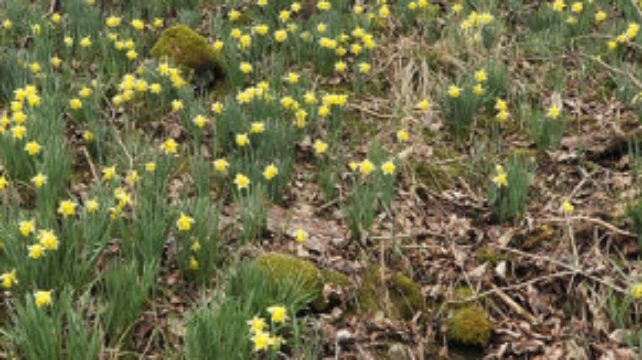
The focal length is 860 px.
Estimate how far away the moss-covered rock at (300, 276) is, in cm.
315.8
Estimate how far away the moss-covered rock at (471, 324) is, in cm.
311.1
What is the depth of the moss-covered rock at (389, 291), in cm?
328.9
